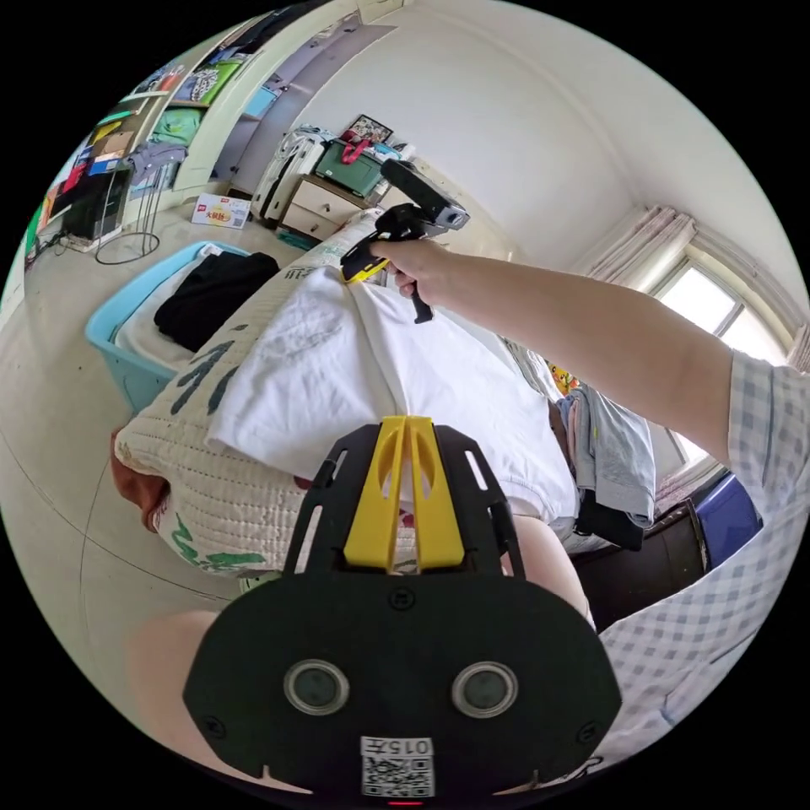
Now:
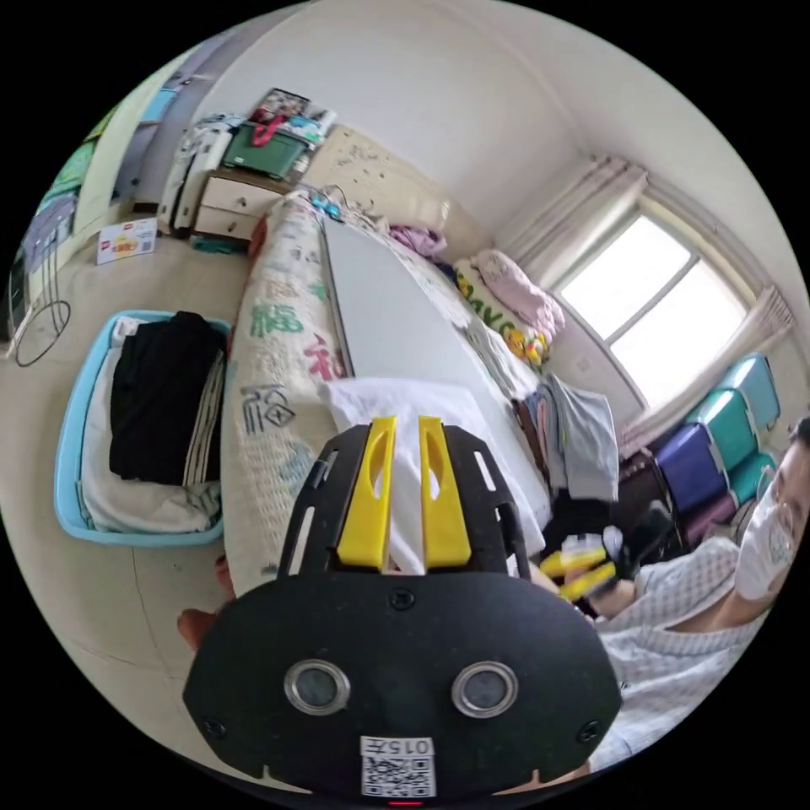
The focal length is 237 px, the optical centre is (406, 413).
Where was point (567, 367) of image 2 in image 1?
hidden
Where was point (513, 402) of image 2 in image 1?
[544, 403]
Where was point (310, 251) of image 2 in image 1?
hidden
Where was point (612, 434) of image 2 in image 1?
[648, 449]
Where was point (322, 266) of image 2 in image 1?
hidden
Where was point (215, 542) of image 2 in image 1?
hidden
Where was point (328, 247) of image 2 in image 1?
hidden
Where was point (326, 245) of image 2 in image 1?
hidden
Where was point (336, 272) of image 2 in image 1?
hidden
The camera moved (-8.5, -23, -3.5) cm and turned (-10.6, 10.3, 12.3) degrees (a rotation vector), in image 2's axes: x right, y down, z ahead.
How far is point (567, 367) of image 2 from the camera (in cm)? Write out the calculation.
Same point in image 1: hidden, so can't triangulate
Depth by eye ~ 185.6 cm
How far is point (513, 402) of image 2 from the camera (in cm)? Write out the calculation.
Same point in image 1: (544, 403)
Lens distortion: too large to triangulate
Depth by eye ~ 84.0 cm
